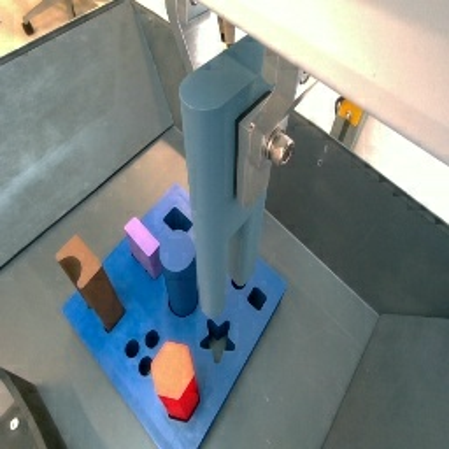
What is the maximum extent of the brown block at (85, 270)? 0.105 m
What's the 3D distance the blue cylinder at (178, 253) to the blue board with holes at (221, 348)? 0.153 m
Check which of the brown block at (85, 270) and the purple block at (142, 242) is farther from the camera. the purple block
